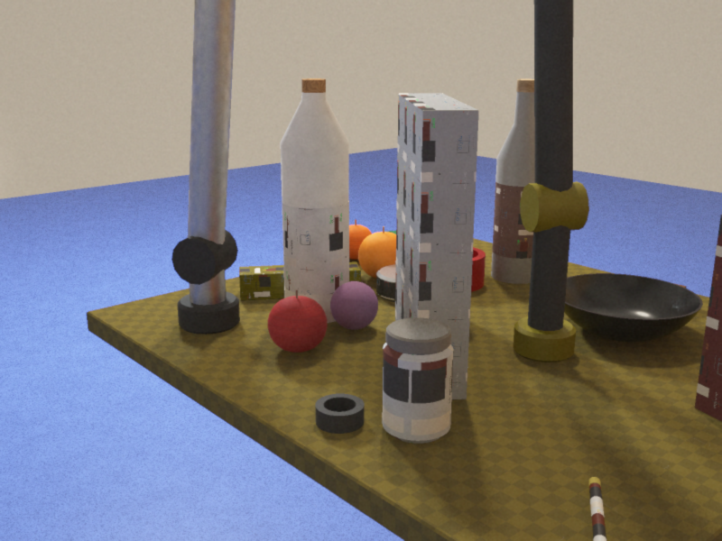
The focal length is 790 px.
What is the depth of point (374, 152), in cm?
686.1
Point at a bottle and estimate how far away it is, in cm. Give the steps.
Location: (315, 199)
Edge pixels: (282, 200), (348, 200)
Apparent size = 348 - 282 = 66 px
Real size ≈ 8.6 cm
Distance from the camera = focal length · real size / apparent size = 790 · 8.6 / 66 = 102.9 cm
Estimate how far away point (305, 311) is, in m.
0.92
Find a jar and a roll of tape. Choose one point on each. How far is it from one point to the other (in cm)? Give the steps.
Jar: pixel (417, 380), depth ≈ 71.7 cm
Roll of tape: pixel (339, 413), depth ≈ 75.8 cm
Difference across the image ≈ 8.1 cm
Depth difference = 75.8 - 71.7 = 4.1 cm
Total distance = √(difference across the image² + depth difference²) = √(8.1² + 4.1²) = 9.1 cm
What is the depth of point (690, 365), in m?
0.91
